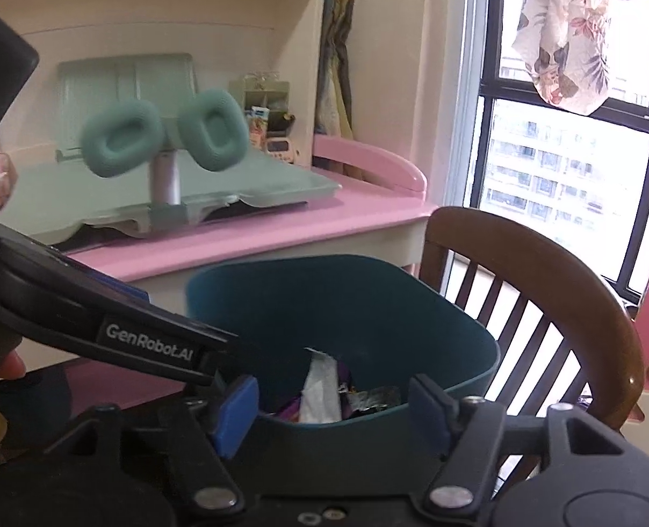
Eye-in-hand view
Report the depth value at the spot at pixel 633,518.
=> Depth: 3.9 cm.
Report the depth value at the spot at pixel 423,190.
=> Depth: 68.1 cm.
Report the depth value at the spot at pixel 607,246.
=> Depth: 177.3 cm.
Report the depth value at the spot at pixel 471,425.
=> Depth: 7.6 cm.
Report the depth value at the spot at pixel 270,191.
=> Depth: 50.4 cm.
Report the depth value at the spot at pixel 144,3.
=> Depth: 65.4 cm.
